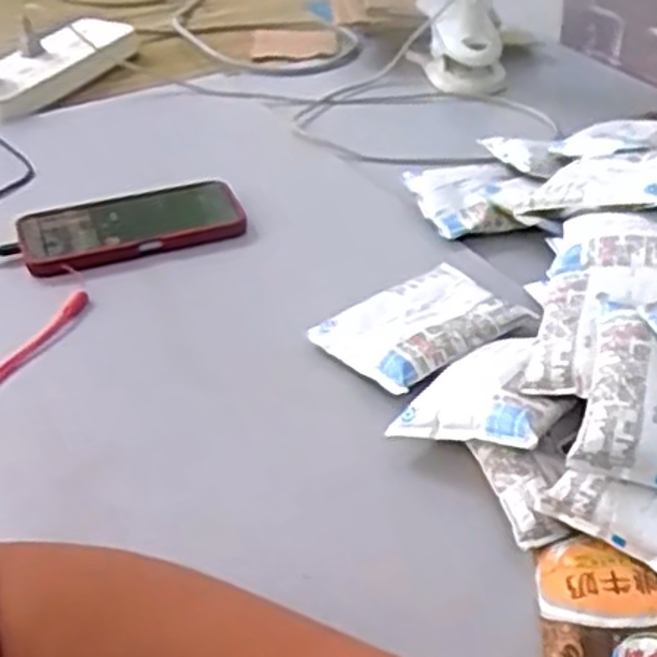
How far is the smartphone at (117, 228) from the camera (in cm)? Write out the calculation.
Opposite edges: (18, 249), (241, 205)
Physical span across the view ≈ 18.4 cm
Span in the image = √((241 − 18)² + (249 − 205)²) = 227 px
Focal length ≈ 880 px
Distance from the camera = focal length × physical span / span in the image = 880 × 18.4 / 227 = 71.3 cm
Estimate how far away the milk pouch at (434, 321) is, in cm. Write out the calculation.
Opposite edges: (307, 337), (533, 314)
Physical span across the view ≈ 15.8 cm
Span in the image = √((533 − 307)² + (337 − 314)²) = 227 px
Distance from the camera = focal length × physical span / span in the image = 880 × 15.8 / 227 = 61.3 cm
